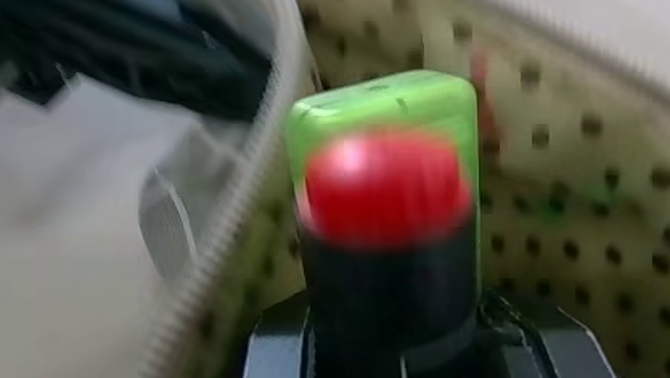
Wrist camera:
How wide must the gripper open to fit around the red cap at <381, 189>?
1.2 cm.
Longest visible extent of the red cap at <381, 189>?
1.7 cm.
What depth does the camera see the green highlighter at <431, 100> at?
7.5 cm.
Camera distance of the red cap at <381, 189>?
6.4 cm.
